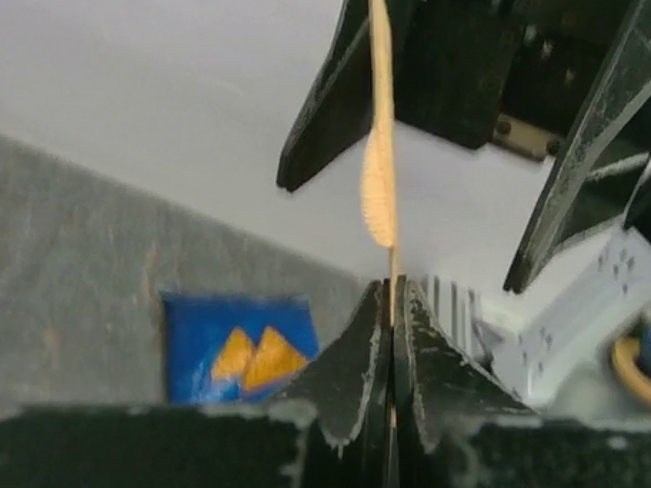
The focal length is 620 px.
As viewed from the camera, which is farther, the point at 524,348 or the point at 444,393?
the point at 524,348

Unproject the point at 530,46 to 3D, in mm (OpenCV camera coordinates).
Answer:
(73, -70, 208)

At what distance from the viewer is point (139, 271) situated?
0.749m

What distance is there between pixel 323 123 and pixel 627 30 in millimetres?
89

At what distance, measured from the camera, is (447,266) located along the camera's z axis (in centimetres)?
92.3

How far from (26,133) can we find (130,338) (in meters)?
0.398

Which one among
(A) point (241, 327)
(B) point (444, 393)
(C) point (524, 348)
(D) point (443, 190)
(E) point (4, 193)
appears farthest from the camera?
(D) point (443, 190)

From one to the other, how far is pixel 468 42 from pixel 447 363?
14.9cm

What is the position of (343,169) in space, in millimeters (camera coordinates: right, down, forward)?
(27, -103, 847)

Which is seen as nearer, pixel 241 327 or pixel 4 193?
pixel 241 327

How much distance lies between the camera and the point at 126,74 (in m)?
0.827

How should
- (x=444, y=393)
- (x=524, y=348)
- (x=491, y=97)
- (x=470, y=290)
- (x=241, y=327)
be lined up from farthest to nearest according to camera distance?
(x=470, y=290), (x=241, y=327), (x=524, y=348), (x=491, y=97), (x=444, y=393)

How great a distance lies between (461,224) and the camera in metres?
0.872

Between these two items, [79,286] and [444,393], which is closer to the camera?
[444,393]

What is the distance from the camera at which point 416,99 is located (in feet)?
0.739

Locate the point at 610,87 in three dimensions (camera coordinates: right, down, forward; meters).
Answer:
(0.077, -0.042, 0.157)

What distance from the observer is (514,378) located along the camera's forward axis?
586 millimetres

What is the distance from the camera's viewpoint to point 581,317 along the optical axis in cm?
54.1

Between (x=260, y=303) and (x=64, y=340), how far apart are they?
0.201 metres

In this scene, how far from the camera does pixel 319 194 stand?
2.885 ft

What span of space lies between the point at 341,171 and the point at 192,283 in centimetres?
24.8

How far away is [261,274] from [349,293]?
122mm

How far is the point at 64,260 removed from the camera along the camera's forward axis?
724 millimetres
